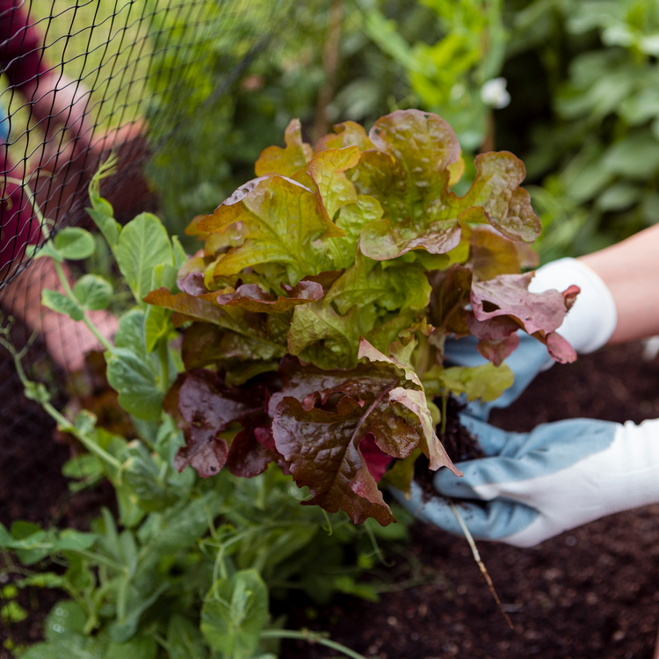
How wide must the gripper open to fit around the red leaf lettuce plant @ <347, 307>? Use a full sentence.
=> The breadth of the red leaf lettuce plant @ <347, 307> is about 27 centimetres.
the depth at the red leaf lettuce plant @ <347, 307>? Use a full sentence.
=> Measured from the camera, the red leaf lettuce plant @ <347, 307> is 53 centimetres away.
